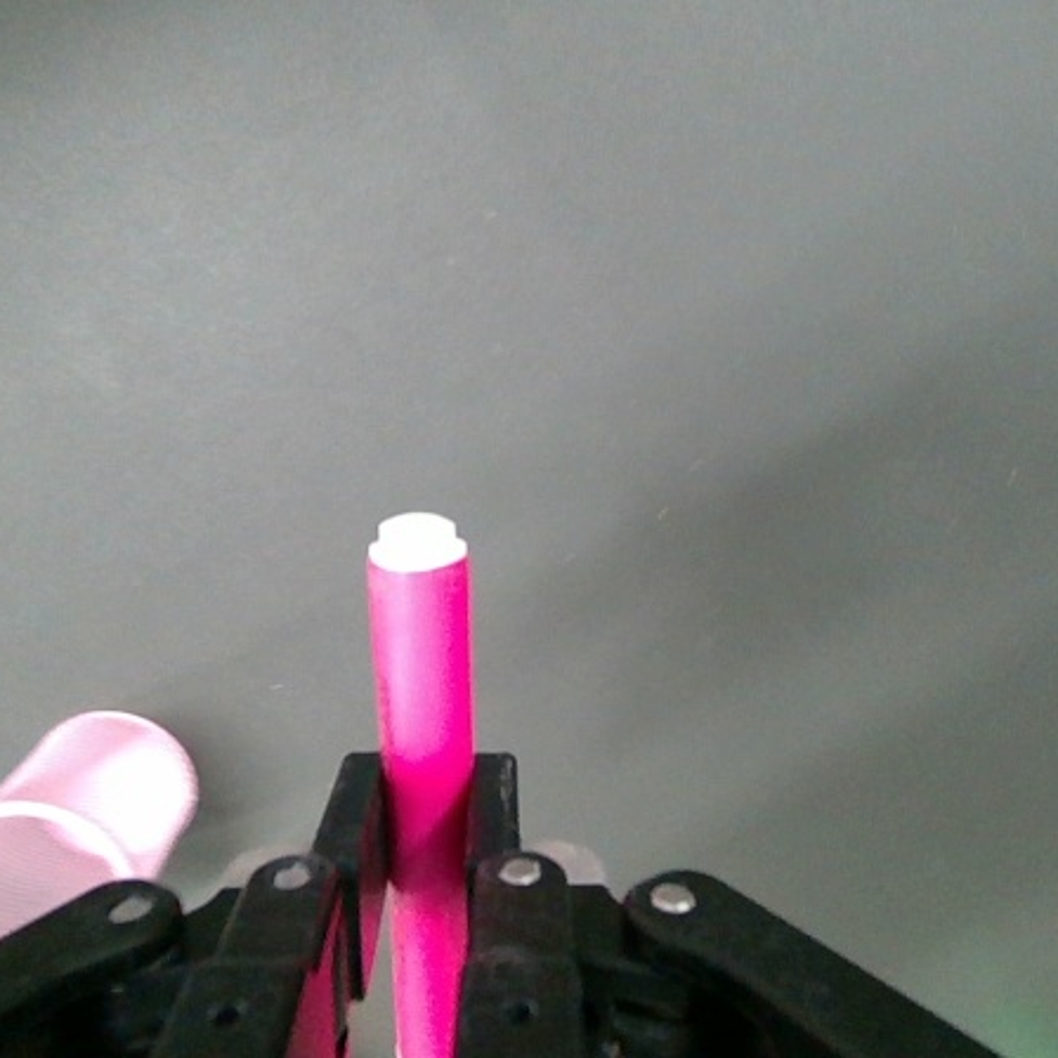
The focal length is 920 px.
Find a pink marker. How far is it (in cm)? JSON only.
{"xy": [416, 572], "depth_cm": 13.7}
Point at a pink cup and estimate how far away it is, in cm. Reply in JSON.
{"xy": [90, 811], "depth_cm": 38.2}
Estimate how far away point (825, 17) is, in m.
0.404
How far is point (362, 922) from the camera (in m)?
0.130
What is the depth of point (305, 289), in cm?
42.0
